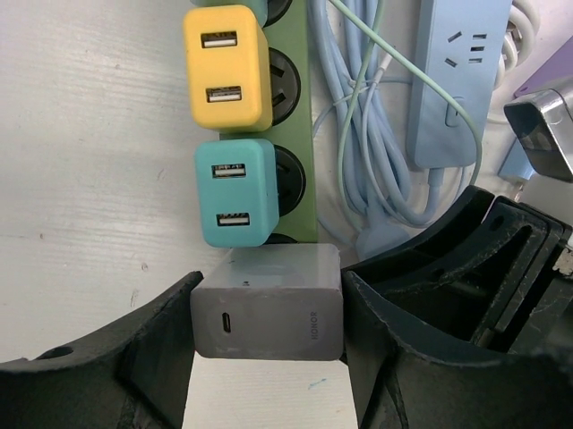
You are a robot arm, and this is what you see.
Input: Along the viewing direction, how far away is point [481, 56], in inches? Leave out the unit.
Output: 7.9
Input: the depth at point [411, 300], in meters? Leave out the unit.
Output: 0.156
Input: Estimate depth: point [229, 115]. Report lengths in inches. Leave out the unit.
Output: 4.7
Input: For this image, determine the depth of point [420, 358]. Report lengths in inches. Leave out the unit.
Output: 2.4
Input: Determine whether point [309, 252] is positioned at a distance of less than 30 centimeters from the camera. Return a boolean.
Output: True
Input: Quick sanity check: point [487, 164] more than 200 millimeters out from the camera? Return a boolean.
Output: True
